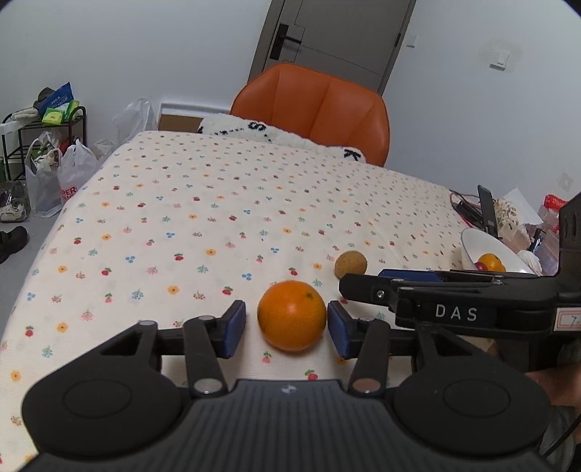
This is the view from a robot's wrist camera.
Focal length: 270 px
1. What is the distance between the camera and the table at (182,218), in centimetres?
23.1 cm.
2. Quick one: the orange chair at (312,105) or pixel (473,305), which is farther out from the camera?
The orange chair at (312,105).
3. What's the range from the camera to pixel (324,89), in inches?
29.7 in.
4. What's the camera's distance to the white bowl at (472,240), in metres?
0.315 m.
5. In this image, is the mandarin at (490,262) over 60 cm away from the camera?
No.
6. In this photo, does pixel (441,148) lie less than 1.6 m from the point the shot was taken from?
Yes.
